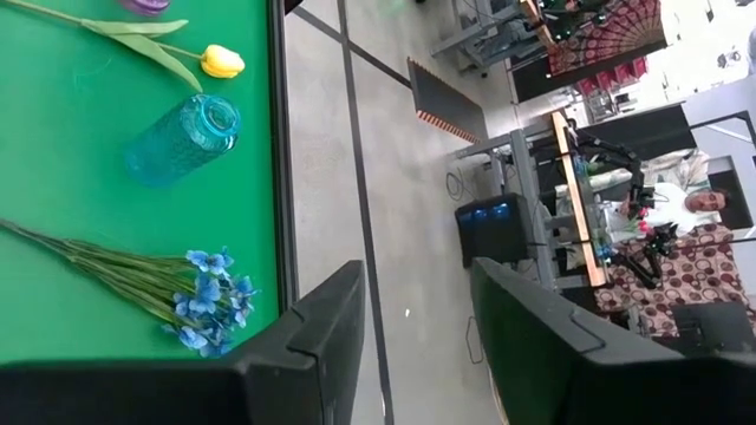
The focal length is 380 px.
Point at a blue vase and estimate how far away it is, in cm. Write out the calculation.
Location: (193, 135)
Edge pixels: (168, 114), (197, 166)
Span in the image = sqrt((197 - 168)^2 + (166 - 114)^2) = 60 px
Physical span ≈ 4.9 cm
Distance from the camera = focal length * physical span / span in the image = 380 * 4.9 / 60 = 31.0 cm
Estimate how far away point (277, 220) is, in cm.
50.2
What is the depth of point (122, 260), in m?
0.340
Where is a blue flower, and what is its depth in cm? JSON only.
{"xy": [210, 263], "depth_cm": 35.9}
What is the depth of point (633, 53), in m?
4.340
